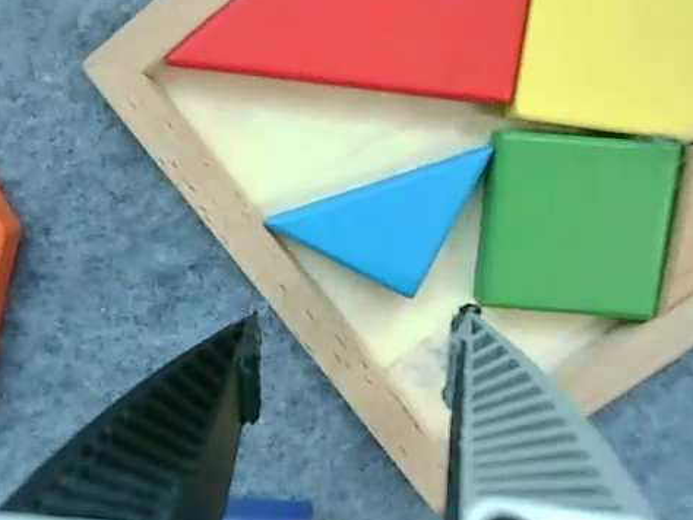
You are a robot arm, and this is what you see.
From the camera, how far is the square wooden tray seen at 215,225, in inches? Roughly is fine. ~5 inches.
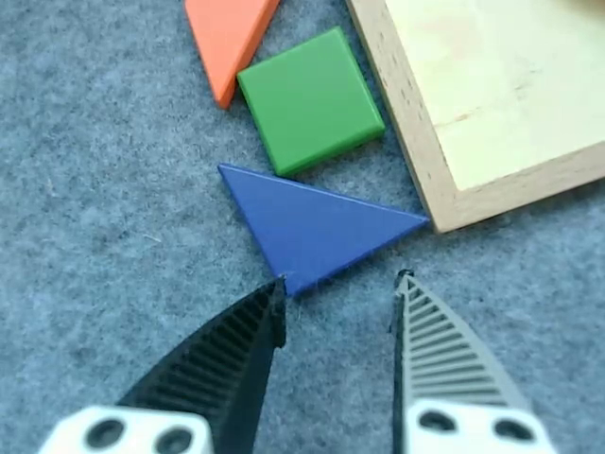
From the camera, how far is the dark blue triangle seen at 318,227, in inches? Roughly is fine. ~5 inches.
